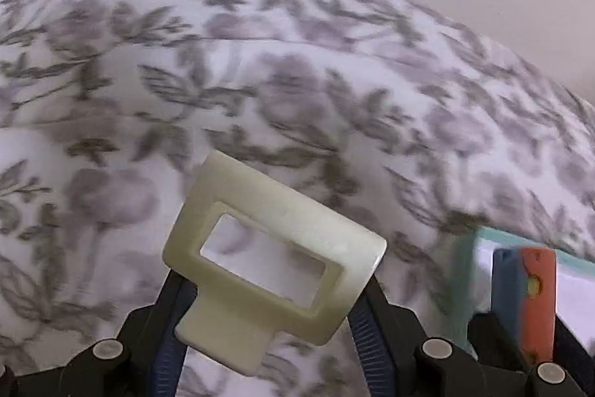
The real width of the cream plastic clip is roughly 5cm.
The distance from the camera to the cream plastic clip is 10cm.
